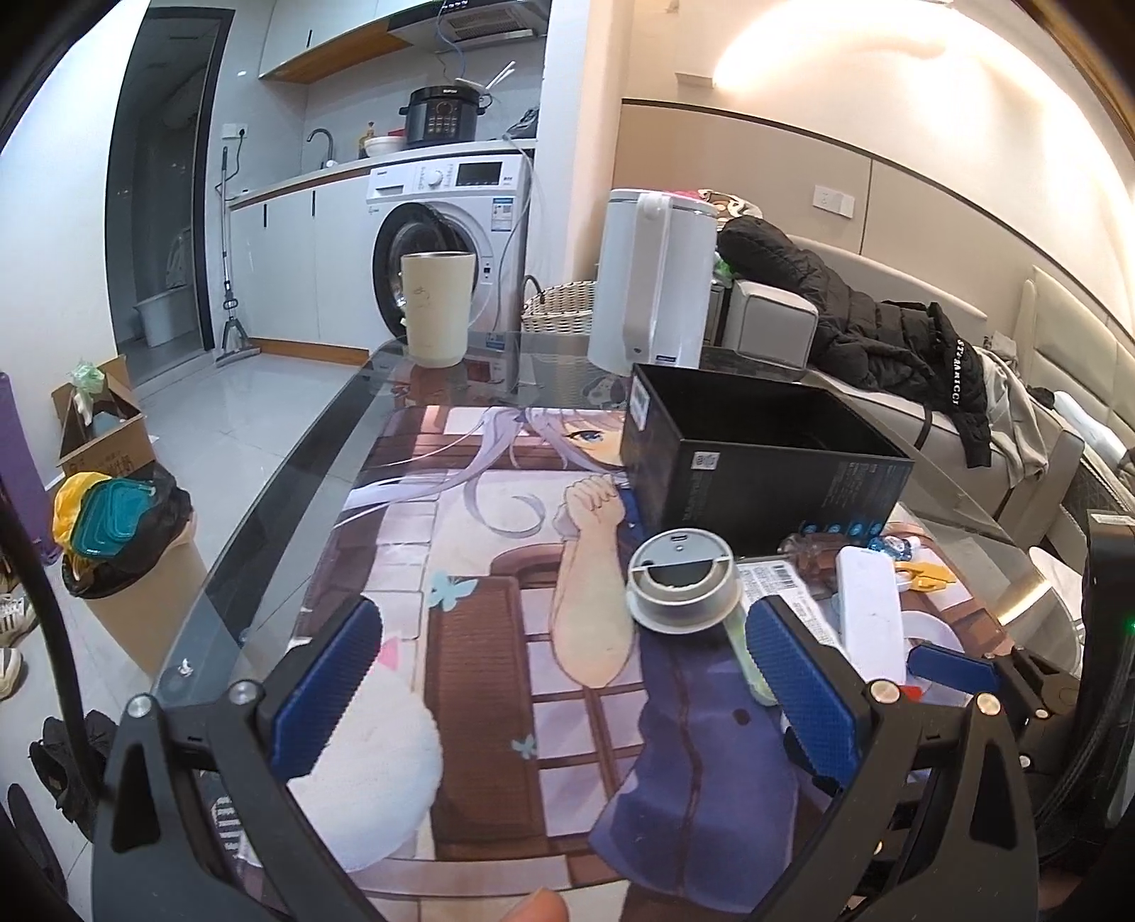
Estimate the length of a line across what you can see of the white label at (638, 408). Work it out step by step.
Actual size ≈ 2.9 cm
Edge pixels: (636, 426), (641, 383)
Size in the image = √((641 - 636)² + (426 - 383)²) = 43 px
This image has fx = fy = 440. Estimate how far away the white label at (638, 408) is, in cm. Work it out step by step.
Distance = focal length · actual size / size in the image = 440 · 2.9 / 43 = 29.7 cm
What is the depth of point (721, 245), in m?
1.080
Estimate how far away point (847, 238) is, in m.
1.254
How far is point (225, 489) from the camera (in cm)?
93.9
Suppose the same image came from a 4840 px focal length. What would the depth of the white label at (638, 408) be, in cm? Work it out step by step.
Distance = focal length · actual size / size in the image = 4840 · 2.9 / 43 = 326.4 cm
